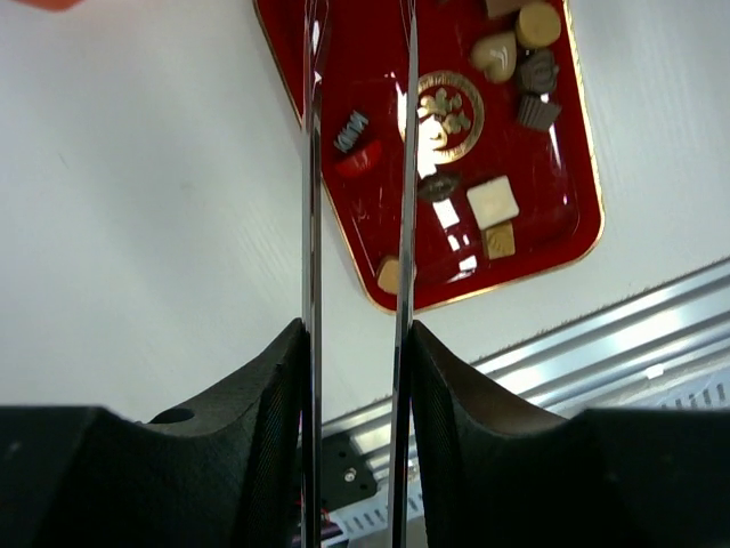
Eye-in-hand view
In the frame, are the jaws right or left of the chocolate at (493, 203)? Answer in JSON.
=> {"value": "left"}
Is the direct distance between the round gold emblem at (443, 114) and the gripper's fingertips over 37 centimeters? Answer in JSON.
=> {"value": false}
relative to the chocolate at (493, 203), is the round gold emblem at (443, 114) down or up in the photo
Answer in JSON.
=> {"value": "up"}
